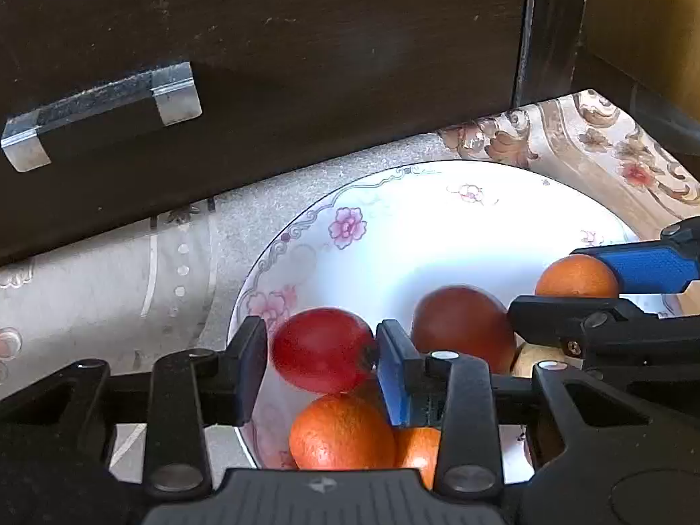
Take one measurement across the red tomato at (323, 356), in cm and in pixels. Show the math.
Actual size ≈ 2.7 cm
Endpoints: (323, 307), (323, 395)
Size in the image = 395 - 307 = 88 px
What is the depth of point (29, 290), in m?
0.232
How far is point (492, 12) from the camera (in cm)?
24.3
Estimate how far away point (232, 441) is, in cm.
18.8
